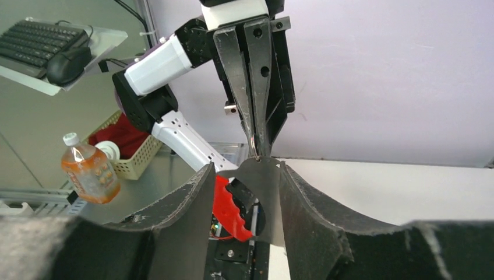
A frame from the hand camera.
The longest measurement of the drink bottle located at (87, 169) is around 199 millimetres.
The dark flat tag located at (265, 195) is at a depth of 216 millimetres.
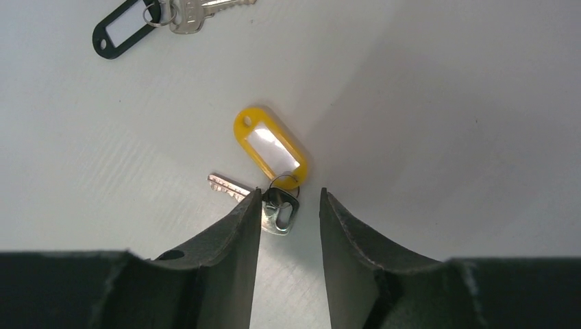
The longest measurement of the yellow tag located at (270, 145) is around 49 millimetres.
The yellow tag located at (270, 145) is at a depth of 156 millimetres.
